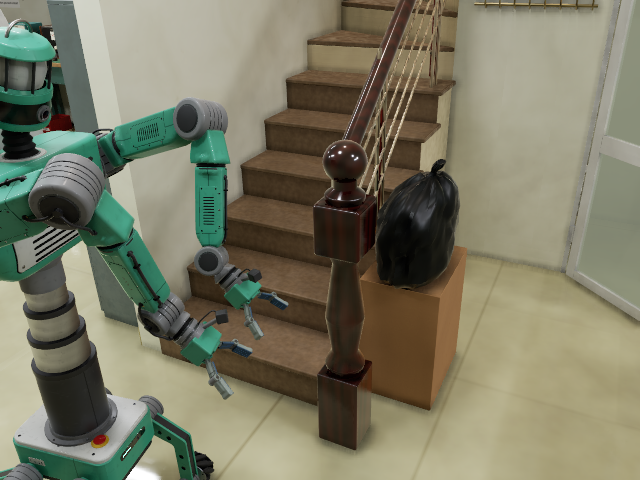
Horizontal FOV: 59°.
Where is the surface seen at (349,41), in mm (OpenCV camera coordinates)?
(161, -1084, 3104)

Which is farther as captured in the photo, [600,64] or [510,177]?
[510,177]

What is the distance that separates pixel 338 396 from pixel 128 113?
4.162ft

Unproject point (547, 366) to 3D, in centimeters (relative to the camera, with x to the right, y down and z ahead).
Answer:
(96.3, 53.6, 240.6)

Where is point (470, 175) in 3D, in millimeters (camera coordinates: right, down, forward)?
(820, -352, 3098)

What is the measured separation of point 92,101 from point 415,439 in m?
1.78

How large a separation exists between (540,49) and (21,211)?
2475mm

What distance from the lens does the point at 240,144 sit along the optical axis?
2.79 meters

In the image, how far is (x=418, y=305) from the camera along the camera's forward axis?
2.00 meters

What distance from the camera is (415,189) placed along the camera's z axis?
1893 millimetres

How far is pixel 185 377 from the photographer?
239.0 cm

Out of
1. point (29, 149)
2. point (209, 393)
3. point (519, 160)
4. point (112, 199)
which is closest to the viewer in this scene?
point (112, 199)

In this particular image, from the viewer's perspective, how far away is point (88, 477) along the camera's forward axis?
60.64 inches

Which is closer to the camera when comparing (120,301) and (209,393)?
(209,393)

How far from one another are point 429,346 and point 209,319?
97.6 cm

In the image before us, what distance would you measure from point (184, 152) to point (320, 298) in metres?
0.85

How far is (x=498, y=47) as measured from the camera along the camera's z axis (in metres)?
2.77

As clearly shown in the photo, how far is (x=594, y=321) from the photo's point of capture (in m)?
2.69

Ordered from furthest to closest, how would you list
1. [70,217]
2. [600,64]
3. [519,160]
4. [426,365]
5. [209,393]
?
[519,160] > [600,64] > [209,393] > [426,365] > [70,217]

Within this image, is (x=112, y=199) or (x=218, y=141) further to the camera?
(x=218, y=141)

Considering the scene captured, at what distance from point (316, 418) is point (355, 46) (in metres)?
1.97

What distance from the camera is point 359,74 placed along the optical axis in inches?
122.48

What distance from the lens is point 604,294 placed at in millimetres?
2825
